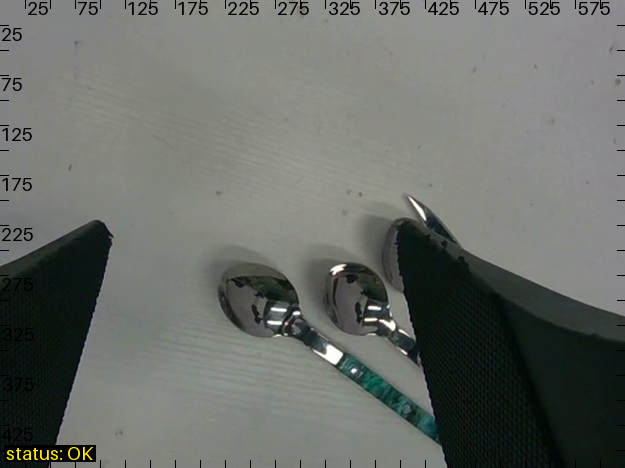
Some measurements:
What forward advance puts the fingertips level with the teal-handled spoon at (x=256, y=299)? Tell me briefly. It's 5.1cm.
